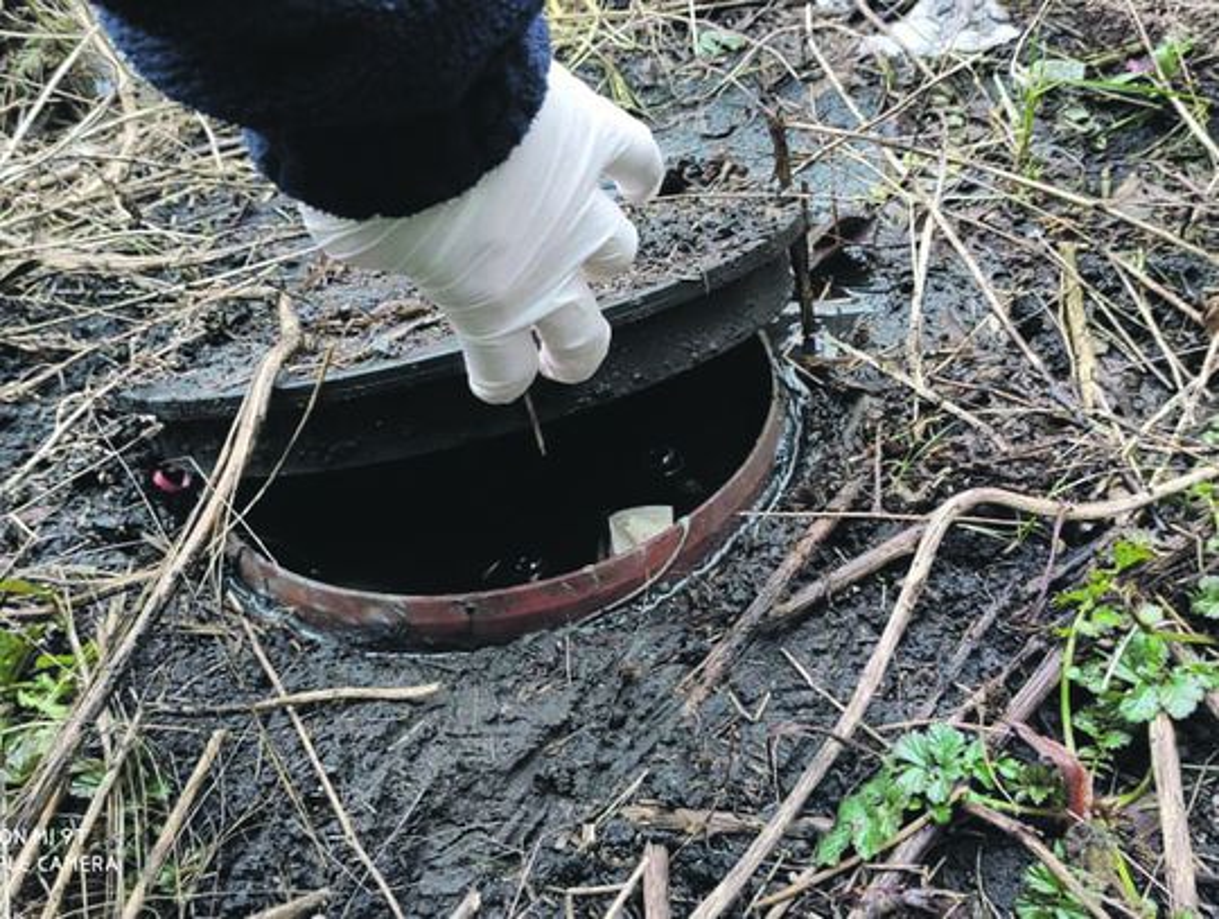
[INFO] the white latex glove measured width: 9.5 cm
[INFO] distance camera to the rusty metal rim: 99.5 cm
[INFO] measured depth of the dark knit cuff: 77.8 cm
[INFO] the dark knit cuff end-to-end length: 11.4 cm
